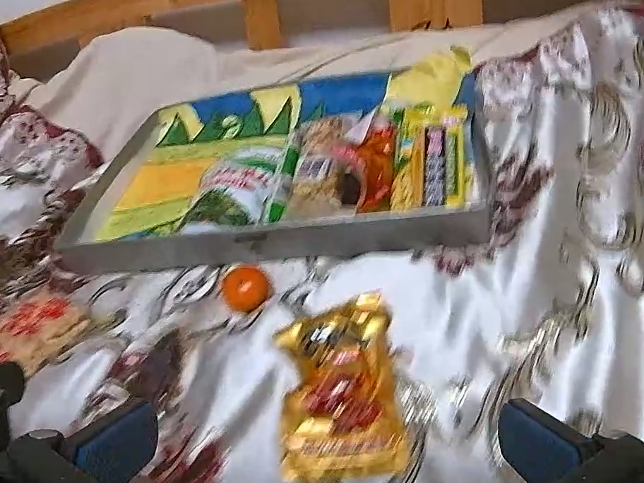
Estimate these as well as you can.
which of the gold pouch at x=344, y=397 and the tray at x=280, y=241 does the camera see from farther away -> The tray, by depth.
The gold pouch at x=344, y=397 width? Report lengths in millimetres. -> Roughly 55 millimetres.
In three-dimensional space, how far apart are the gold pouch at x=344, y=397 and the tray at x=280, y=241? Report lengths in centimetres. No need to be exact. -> approx 14 centimetres
